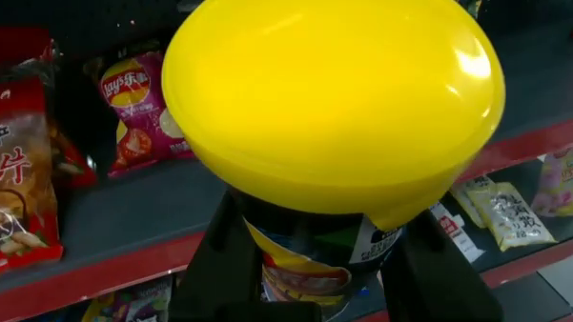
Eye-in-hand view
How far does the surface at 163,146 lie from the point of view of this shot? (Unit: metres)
0.474 m
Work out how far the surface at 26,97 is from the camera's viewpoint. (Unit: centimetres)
45.2 cm
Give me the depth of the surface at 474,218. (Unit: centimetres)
78.6 cm
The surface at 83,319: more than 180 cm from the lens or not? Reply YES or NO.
NO
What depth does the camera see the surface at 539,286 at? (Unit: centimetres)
100.3 cm
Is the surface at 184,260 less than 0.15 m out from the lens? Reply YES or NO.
NO
